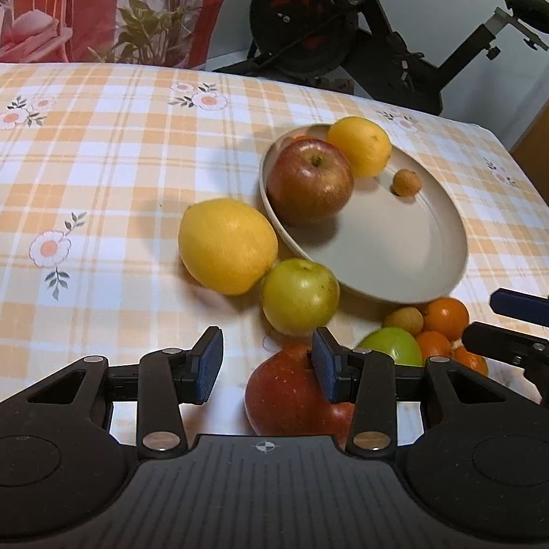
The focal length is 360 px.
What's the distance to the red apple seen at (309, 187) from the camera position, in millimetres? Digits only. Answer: 235
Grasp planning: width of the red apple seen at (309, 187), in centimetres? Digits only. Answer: 6.3
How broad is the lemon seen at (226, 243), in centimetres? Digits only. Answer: 6.1
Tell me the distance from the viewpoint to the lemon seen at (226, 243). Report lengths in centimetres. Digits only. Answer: 19.7
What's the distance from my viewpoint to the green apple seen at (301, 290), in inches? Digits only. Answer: 7.8
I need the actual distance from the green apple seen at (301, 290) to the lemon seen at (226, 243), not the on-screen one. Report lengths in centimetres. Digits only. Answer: 4.9
